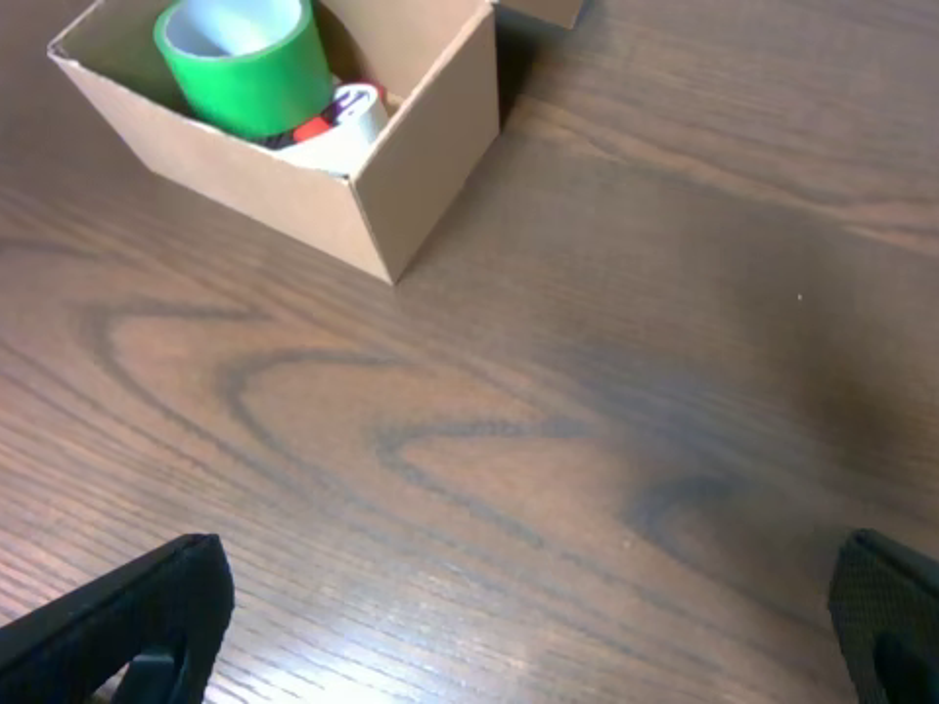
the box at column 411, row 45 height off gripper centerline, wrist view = 0.080 meters up
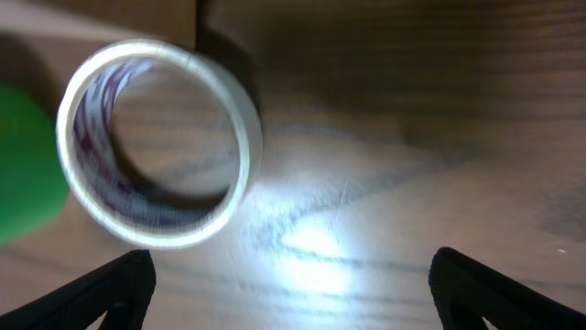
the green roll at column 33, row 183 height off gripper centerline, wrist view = 0.002 meters up
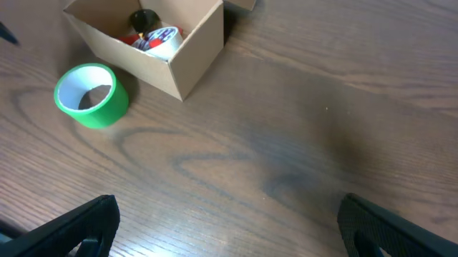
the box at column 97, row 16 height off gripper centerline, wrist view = 0.080 meters up
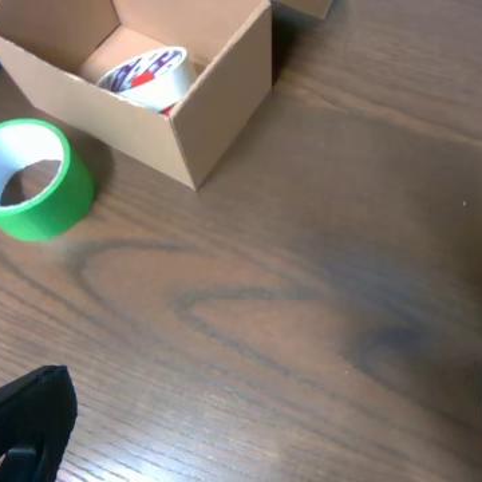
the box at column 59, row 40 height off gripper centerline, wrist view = 0.073 meters up
